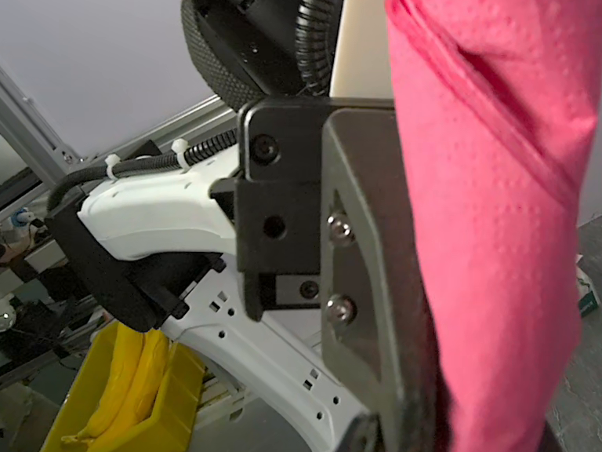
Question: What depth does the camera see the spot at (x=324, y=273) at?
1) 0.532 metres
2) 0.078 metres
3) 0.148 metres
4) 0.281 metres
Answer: 3) 0.148 metres

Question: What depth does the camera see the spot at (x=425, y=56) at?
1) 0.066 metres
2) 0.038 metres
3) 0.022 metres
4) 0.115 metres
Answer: 1) 0.066 metres

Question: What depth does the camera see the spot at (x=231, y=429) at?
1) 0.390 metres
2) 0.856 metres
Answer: 2) 0.856 metres

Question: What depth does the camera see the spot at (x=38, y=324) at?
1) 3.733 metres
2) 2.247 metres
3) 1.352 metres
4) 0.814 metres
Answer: 3) 1.352 metres

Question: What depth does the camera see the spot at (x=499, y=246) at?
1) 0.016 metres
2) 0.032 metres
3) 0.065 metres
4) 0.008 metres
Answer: 3) 0.065 metres

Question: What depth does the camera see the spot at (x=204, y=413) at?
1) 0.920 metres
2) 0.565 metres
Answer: 1) 0.920 metres

